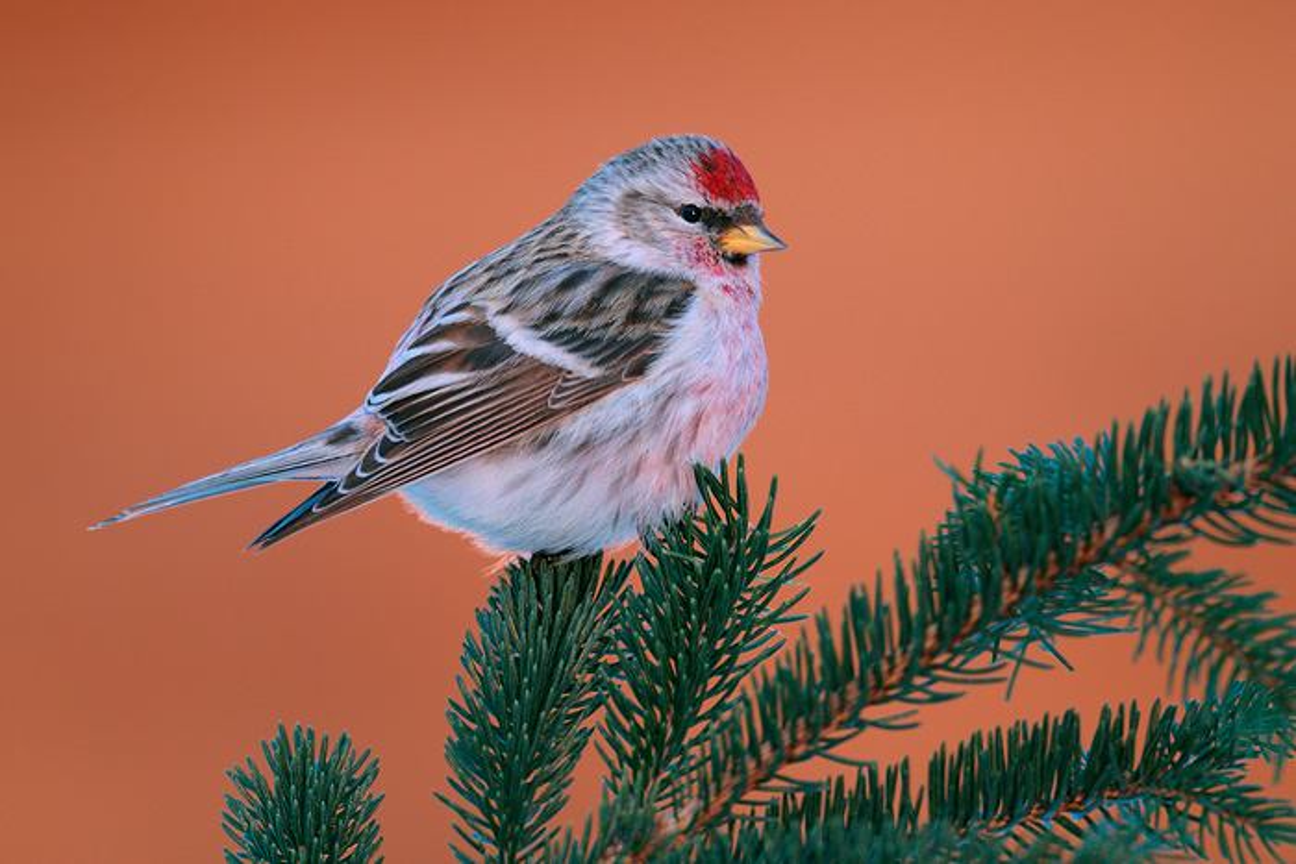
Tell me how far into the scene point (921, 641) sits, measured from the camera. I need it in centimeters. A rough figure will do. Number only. 19
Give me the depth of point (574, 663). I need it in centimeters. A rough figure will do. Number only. 22
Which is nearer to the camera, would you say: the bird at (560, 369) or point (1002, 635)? point (1002, 635)
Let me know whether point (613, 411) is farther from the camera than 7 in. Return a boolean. true
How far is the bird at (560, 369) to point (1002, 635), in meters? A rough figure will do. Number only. 0.10
